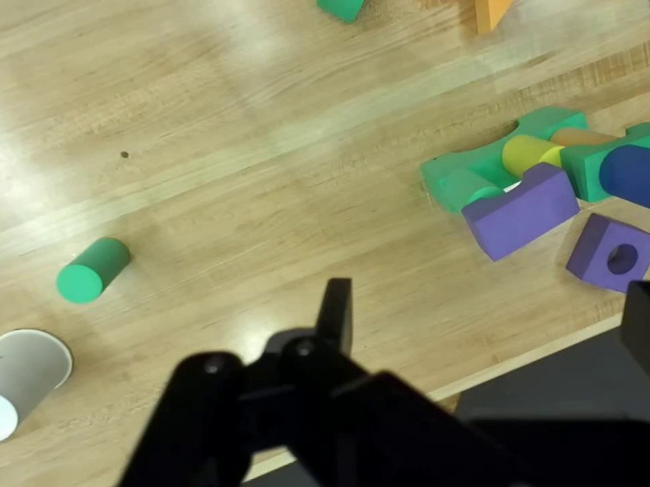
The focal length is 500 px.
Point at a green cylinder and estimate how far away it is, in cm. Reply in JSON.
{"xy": [91, 271], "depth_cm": 43.0}
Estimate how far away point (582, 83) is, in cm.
53.9
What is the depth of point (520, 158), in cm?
42.8
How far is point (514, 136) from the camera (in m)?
0.49
